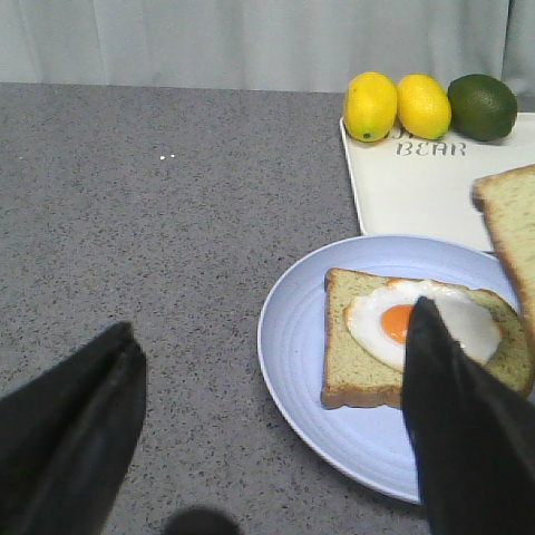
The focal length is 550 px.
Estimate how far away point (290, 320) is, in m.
0.403
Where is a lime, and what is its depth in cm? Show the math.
Position in the image: (484, 105)
Opposite edges: (483, 74), (483, 140)
Apparent span = 140 − 74 = 66 px
True span ≈ 7.5 cm
Depth = focal length × true span ÷ apparent span = 550 × 7.5 ÷ 66 = 62.5 cm
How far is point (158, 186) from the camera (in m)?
0.560
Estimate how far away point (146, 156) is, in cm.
60.3
